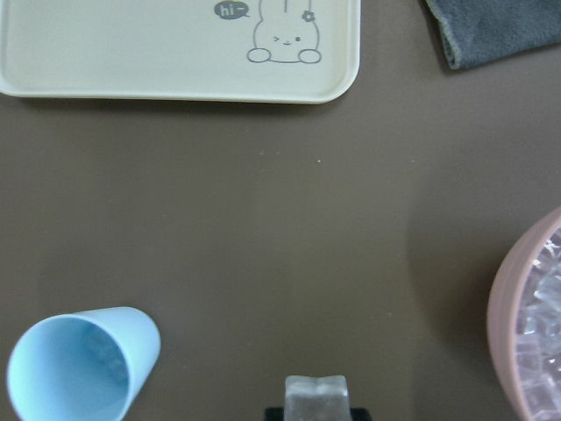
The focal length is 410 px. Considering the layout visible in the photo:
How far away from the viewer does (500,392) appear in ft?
1.03

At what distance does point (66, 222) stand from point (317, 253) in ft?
0.68

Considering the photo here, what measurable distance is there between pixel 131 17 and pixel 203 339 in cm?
27.1

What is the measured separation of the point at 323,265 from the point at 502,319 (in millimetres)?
132

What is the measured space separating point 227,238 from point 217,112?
0.10 m

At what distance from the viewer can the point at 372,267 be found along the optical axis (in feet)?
1.05

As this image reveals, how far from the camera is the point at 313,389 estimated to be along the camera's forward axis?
0.14 metres

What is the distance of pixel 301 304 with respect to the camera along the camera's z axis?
32.1 centimetres

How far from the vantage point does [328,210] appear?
32.5cm

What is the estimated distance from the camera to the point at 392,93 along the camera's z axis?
329mm

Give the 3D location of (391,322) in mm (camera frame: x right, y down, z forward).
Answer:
(86, 89, 319)

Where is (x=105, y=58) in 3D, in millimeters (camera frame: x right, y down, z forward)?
(-146, -125, 335)

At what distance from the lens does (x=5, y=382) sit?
1.064 feet

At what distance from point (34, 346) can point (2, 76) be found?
0.23m

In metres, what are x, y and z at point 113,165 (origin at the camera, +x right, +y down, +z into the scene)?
(-0.138, -0.036, 0.332)

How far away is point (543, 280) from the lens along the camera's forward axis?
9.90 inches

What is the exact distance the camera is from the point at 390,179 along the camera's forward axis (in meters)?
0.33

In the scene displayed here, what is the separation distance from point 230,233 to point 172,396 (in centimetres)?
13.6
